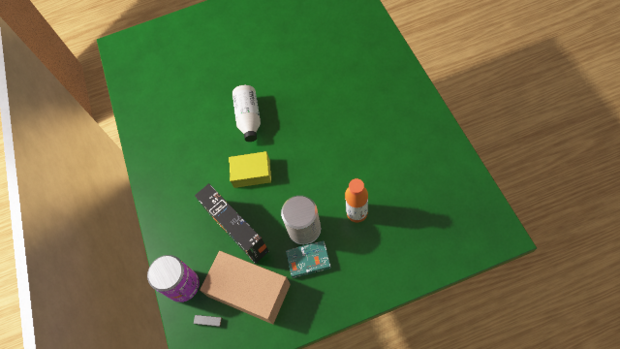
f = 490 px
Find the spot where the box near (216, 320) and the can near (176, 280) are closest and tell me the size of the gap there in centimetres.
3.8

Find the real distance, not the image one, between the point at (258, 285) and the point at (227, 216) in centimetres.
15.7

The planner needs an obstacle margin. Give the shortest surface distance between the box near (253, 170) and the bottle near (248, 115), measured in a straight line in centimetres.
4.6

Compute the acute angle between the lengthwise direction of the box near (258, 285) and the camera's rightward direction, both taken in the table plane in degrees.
23

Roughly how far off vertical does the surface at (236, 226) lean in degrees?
90

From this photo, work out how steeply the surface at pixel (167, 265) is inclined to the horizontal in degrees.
0

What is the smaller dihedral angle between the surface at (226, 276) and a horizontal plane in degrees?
0

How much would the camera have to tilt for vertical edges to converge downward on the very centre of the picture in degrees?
27

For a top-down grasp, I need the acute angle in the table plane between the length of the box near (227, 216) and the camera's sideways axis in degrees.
47

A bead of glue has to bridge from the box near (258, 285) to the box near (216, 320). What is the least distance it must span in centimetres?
2.8

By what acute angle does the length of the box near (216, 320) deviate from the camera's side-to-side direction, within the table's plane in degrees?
6

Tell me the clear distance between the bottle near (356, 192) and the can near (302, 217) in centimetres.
6.3

